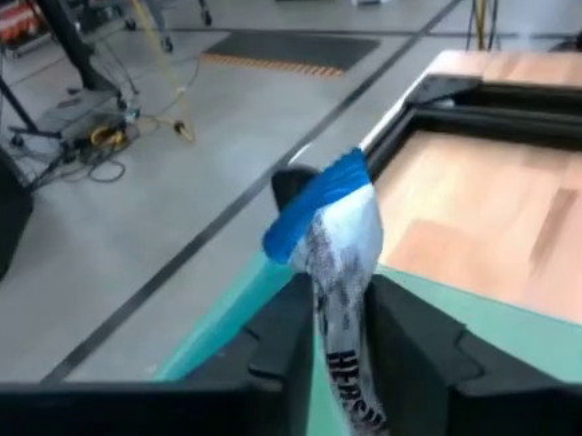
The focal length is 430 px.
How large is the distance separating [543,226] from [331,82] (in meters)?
2.392

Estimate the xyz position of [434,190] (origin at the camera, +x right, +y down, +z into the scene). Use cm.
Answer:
(11.9, -2.3, 35.8)

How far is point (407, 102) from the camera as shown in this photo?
0.433 metres

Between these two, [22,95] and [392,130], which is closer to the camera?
[392,130]

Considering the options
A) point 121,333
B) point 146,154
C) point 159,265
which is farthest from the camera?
point 146,154

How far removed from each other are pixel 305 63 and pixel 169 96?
969 millimetres

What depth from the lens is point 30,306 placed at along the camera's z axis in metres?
1.722

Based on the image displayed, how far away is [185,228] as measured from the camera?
1.861 metres

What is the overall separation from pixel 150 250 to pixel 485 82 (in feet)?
5.248

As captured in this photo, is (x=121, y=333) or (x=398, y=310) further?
(x=121, y=333)

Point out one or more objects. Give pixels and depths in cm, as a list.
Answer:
- blue-and-white candy bar (336,245): 9.9 cm
- teal bin (511,333): 19.9 cm
- blue-and-white wrapper (347,372): 10.2 cm

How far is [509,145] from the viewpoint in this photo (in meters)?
0.375

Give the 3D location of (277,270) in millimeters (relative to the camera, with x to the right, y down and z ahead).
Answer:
(-8, 32, 264)

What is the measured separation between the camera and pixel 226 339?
0.240m

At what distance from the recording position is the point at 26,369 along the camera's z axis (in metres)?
1.481

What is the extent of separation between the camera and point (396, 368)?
7.9cm

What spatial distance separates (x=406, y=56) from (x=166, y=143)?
1.490 meters

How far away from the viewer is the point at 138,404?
35 millimetres
